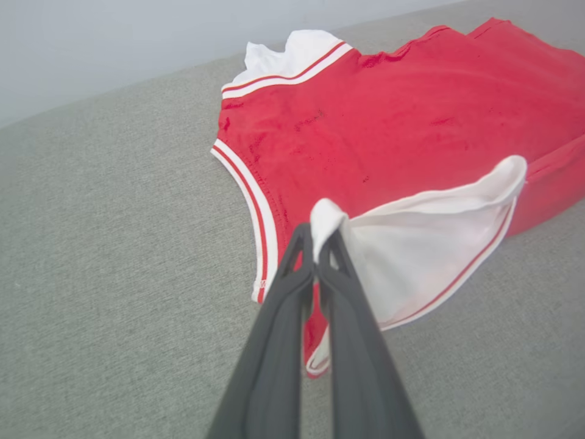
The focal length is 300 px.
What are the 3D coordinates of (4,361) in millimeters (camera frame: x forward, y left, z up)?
(219, 197, -97)

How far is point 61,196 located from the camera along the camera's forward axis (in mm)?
293

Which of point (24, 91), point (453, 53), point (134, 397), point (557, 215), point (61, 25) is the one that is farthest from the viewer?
point (24, 91)

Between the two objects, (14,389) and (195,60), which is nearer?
(14,389)

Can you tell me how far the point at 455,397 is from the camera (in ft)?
0.596

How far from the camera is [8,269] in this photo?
25.8 centimetres

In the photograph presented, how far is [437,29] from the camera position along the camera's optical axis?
1.153 feet

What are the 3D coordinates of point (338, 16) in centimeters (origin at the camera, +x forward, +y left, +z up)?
(59.2, -9.4, 41.9)

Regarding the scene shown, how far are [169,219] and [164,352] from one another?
103 mm

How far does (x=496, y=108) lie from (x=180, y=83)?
0.364m

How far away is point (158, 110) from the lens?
0.348 m

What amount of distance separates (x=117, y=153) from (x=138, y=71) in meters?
0.332

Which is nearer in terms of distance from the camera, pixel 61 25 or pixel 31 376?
pixel 31 376

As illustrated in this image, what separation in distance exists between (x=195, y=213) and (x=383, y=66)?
0.269m

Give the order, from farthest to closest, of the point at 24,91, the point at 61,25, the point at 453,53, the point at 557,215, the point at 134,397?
the point at 24,91 > the point at 61,25 > the point at 453,53 > the point at 557,215 > the point at 134,397

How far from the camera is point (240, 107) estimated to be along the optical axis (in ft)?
1.034

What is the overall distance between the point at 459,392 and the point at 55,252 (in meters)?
0.318

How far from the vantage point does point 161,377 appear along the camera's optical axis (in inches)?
7.85

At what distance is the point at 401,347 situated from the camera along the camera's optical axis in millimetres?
194

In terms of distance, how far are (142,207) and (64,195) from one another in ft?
0.280

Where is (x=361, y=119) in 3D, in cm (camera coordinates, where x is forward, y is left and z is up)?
(29.3, -7.0, 10.1)

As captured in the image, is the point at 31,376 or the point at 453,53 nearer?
the point at 31,376

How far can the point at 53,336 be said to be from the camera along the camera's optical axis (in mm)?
222
